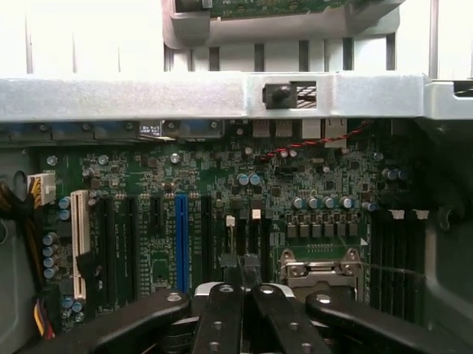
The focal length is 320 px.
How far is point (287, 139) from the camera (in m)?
0.267
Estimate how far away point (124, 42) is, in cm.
27.8
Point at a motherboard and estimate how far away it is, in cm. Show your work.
Location: (167, 213)
Opposite edges: (44, 232), (414, 205)
Apparent size = √((414 − 44)² + (232 − 205)²) = 371 px
True size ≈ 31.3 cm
Depth = focal length × true size ÷ apparent size = 320 × 31.3 ÷ 371 = 27.0 cm
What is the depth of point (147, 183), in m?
0.267
